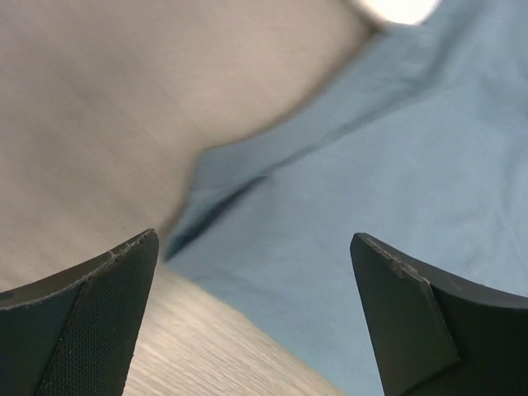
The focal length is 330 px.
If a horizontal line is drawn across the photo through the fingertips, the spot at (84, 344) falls below it.
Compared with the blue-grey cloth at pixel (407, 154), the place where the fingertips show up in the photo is lower.
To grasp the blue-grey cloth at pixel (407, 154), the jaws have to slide right.
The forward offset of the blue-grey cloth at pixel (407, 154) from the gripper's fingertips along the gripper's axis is 12.4 centimeters.
